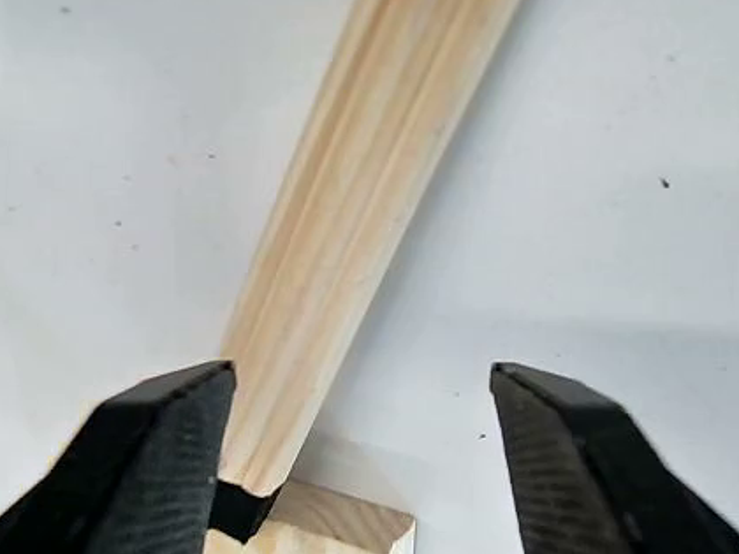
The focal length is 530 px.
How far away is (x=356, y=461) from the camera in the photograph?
159 millimetres

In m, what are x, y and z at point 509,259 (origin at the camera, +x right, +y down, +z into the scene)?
(0.035, -0.004, 0.137)

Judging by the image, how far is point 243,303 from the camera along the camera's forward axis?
0.138 meters

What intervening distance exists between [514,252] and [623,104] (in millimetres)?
39

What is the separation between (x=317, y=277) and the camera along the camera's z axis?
5.11 inches

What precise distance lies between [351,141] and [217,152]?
0.052 m

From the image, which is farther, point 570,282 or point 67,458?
point 570,282

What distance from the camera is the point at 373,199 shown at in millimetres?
124

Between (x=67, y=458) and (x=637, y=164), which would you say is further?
(x=637, y=164)

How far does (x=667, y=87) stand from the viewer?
12.3 centimetres

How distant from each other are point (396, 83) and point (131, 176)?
9.5 cm

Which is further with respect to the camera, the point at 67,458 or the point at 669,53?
the point at 669,53

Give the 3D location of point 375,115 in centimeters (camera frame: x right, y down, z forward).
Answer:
(0.1, -3.5, 12.1)

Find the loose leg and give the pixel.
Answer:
(386, 164)

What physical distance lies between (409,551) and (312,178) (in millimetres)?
109

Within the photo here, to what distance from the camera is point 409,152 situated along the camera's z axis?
0.122 meters

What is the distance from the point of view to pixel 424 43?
0.385ft

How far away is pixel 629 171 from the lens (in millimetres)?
128
